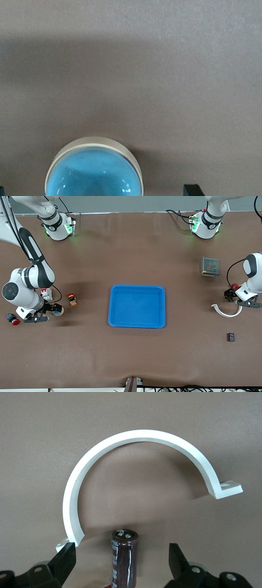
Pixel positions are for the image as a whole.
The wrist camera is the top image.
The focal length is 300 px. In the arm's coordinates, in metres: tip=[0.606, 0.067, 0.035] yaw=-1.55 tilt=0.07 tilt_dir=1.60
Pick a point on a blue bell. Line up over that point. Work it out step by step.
Blue bell: pixel (95, 191)
Spot straight below the gripper: (95, 185)
Gap right in the image ≈ 0.000 m
Gap up in the image ≈ -0.004 m
Image right, in the arm's axes = (cos(yaw), sin(yaw)) = (cos(-1.55), sin(-1.55)) = (0.021, -1.000)
Image up, in the arm's axes = (-sin(yaw), cos(yaw)) = (1.000, 0.021)
Move = gap right × image right + gap up × image up = 0.000 × (0.021, -1.000) + (-0.004) × (1.000, 0.021) = (-0.004, 0.000) m
Target = tip + move = (0.606, 0.067) + (-0.004, 0.000) = (0.602, 0.067) m
Distance to move = √((-0.004)² + 0.000²) = 0.004 m
Lined up before moving (within 0.02 m)? 0.004 < 0.02, so yes
